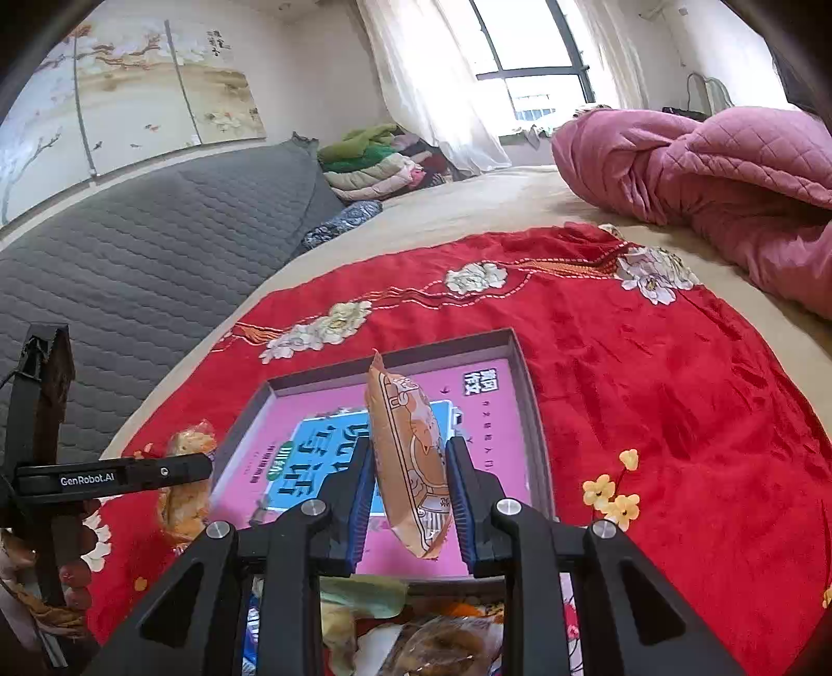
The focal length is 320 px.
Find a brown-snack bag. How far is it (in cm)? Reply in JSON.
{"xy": [405, 437], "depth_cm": 10.5}
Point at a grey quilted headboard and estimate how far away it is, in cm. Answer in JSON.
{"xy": [215, 229], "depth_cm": 84.2}
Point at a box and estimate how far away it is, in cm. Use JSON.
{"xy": [299, 428], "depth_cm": 32.0}
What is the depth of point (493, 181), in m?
1.210
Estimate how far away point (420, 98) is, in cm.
186.2
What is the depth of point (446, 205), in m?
1.031
